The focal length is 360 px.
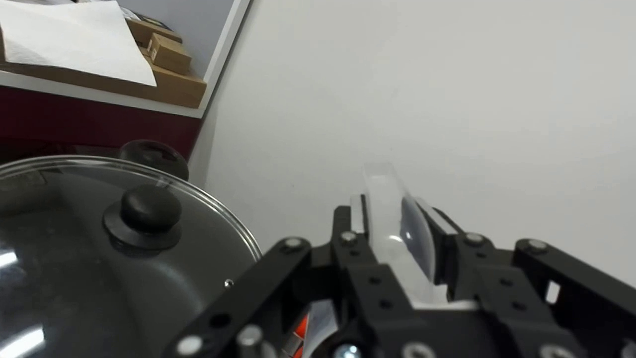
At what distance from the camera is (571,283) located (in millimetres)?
106

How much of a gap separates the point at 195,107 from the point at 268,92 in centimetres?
28.0

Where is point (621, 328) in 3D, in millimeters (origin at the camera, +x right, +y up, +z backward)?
(79, -39, -96)

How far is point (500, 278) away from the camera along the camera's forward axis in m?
0.099

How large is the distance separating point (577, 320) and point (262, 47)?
109.7 cm

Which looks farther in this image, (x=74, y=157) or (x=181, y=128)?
(x=181, y=128)

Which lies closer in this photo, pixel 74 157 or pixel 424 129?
pixel 74 157

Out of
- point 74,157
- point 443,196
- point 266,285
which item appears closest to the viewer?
point 266,285

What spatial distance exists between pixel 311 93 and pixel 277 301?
891 millimetres

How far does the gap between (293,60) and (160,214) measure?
80.8 cm

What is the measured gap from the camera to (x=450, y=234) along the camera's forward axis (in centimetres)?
13.4

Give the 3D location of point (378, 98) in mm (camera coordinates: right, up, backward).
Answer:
(137, 186, -833)

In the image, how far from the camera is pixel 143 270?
265mm

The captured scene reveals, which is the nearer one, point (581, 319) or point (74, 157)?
point (581, 319)

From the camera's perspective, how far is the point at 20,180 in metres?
0.295

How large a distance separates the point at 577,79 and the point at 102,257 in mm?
719

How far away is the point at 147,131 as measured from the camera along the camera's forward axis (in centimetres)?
108.3

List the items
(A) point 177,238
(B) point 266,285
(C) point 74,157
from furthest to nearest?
(C) point 74,157
(A) point 177,238
(B) point 266,285

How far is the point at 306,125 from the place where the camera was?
0.958m

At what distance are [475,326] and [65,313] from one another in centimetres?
23.3

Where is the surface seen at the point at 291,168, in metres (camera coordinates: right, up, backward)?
(-0.071, 0.030, -0.977)

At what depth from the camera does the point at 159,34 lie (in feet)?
3.809

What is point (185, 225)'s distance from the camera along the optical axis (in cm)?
33.1
